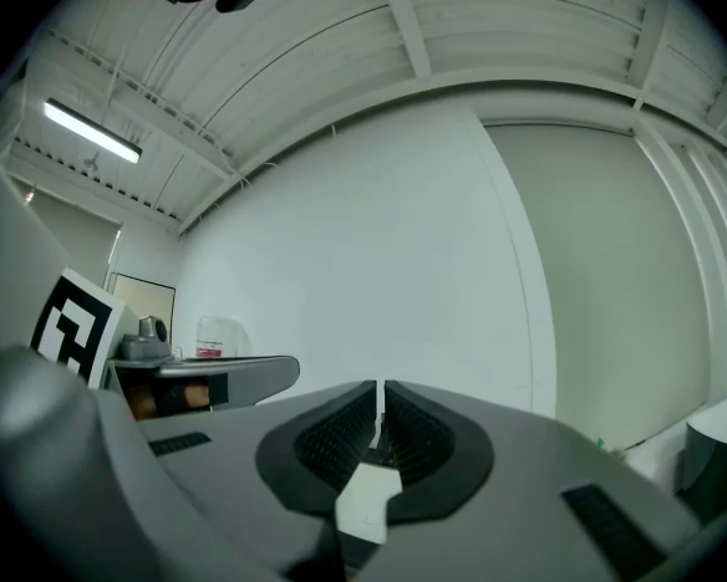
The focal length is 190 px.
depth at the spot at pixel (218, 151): 1405 mm
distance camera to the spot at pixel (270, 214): 1315 mm
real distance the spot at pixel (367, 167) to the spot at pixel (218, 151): 1773 mm
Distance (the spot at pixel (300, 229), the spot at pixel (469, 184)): 961 mm
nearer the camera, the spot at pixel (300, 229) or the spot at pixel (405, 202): The spot at pixel (405, 202)
